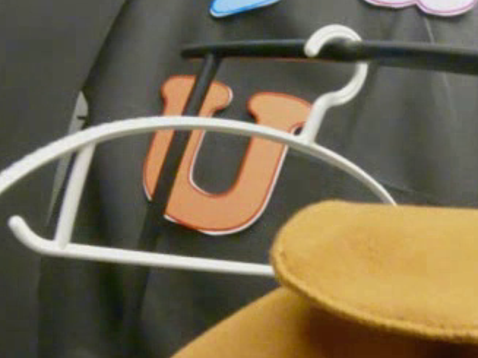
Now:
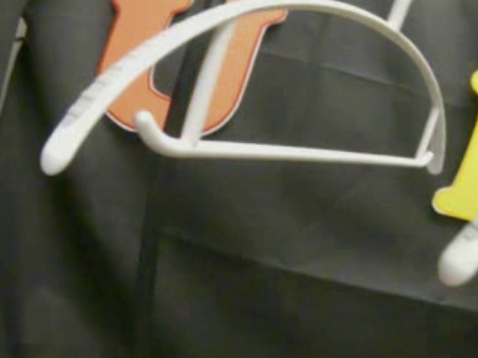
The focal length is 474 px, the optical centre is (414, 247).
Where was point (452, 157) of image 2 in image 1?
hidden
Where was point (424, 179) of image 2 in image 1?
hidden
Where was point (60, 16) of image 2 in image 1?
[115, 104]
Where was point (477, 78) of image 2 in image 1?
out of view
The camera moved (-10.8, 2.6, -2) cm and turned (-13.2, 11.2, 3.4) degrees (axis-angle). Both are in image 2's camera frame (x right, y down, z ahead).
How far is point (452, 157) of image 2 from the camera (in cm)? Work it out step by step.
In image 1: hidden, so can't triangulate
Depth by eye ≈ 66.8 cm
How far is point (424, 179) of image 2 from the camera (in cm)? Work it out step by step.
In image 1: hidden, so can't triangulate
Depth by eye ≈ 66.5 cm
